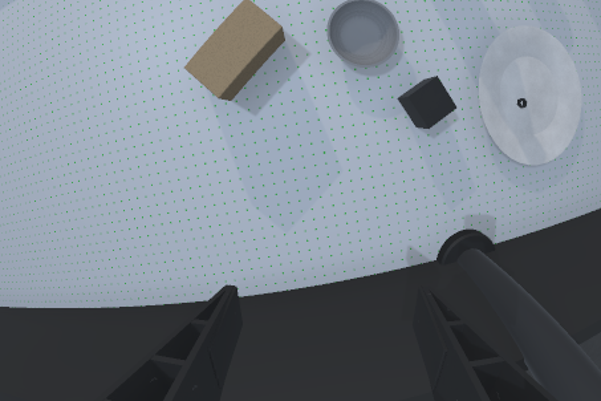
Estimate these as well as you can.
the block at (427, 102) side-to-side offset relative to the gripper (cm; use signs: + is left): -11.3
jaw tips to the block at (427, 102) forward along the tool axis (cm): 28.0
pre-approach end effector alignment for the box at (236, 51) (cm; use signs: + is left and down): (9.3, -10.9)
Up/down to aim the gripper at the bowl at (362, 32) (camera frame): up
the point at (479, 304) in-plane end effector correction (cm; positive means left and down): (-16.5, 14.9)
end effector to the box at (236, 51) axial (cm): 24.6
